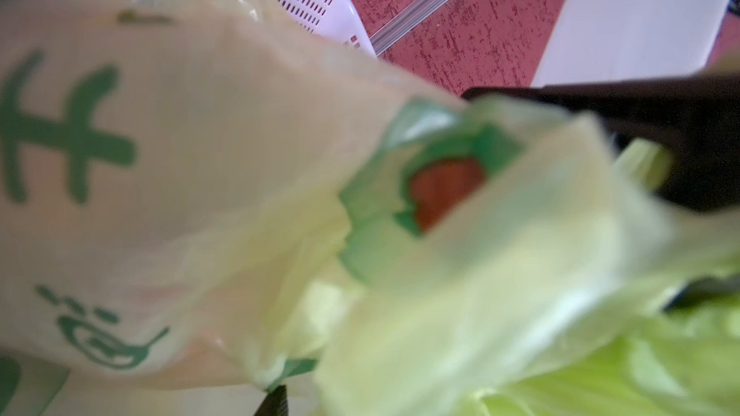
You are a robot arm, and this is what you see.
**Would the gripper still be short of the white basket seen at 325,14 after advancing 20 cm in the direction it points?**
Yes

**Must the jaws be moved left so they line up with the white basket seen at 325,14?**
Yes

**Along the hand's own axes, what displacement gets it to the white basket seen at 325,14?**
Left: 2.4 cm; up: 17.5 cm; forward: 41.3 cm

